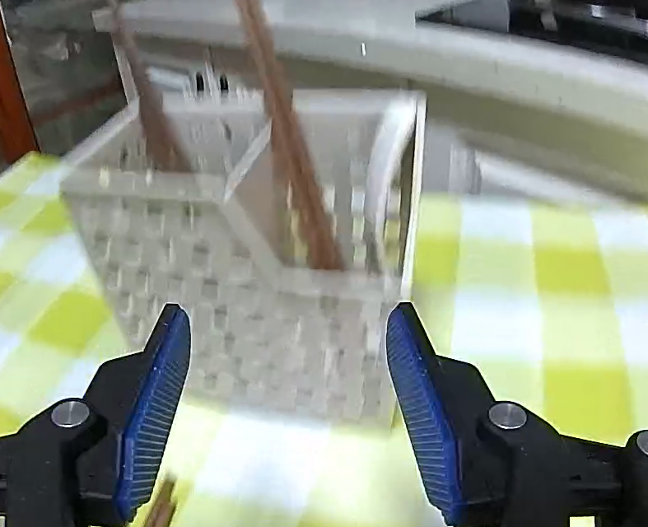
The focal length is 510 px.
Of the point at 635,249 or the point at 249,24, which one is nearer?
the point at 249,24

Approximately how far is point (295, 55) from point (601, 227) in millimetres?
450

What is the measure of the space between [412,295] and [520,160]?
26.1cm

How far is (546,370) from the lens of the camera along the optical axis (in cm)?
27.9

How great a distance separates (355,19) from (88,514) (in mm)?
627

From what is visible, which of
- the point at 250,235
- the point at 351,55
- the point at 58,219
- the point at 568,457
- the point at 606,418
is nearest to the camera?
the point at 568,457

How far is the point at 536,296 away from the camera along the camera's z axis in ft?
1.072

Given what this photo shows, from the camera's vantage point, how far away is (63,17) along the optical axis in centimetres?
102.7

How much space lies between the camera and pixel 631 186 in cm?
42.6

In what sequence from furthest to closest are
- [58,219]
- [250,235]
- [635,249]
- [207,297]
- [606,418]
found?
[58,219]
[635,249]
[606,418]
[207,297]
[250,235]

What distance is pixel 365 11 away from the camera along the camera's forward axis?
24.54 inches

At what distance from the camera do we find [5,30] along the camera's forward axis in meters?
0.896

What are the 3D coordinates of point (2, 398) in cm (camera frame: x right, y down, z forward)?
(-20.8, 9.6, 28.0)

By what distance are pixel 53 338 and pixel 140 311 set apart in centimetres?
13.7

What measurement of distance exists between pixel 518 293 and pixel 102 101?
1.230 metres

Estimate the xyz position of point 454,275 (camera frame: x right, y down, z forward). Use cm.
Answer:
(9.2, 1.0, 35.2)

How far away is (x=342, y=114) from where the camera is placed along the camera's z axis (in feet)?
0.755

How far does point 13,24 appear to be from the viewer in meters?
0.928

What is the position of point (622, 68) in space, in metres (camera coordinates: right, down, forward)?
(0.290, -0.173, 0.399)

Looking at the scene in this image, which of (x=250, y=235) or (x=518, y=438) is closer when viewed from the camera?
(x=518, y=438)

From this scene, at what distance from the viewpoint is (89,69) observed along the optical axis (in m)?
1.147

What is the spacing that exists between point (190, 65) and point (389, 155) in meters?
0.718

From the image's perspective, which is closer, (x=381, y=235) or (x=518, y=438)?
(x=518, y=438)
